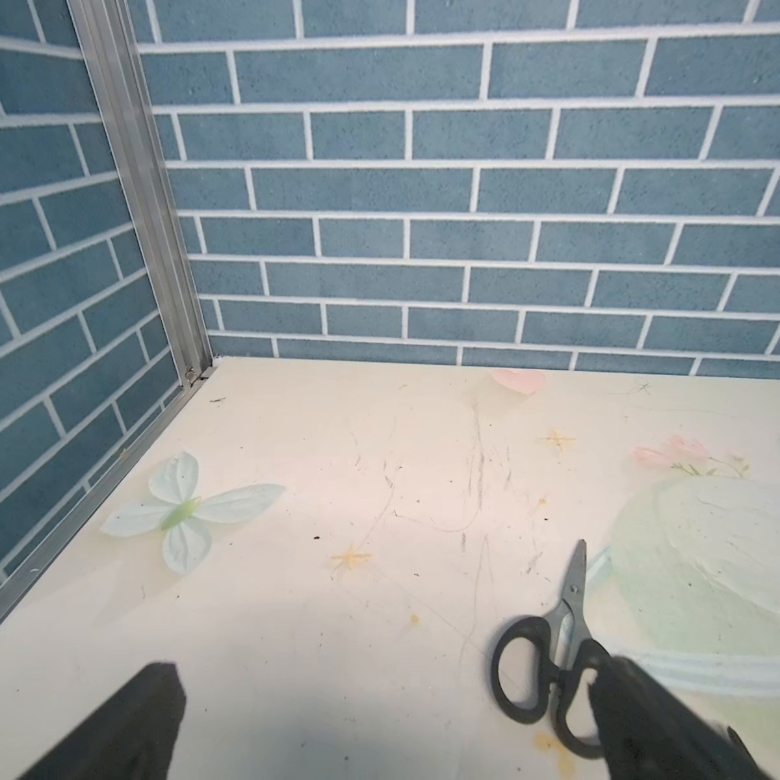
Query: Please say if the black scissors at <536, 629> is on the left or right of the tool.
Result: right
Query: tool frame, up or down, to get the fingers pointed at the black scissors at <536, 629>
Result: down
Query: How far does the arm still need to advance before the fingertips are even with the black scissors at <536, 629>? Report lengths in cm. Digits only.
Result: 9.2
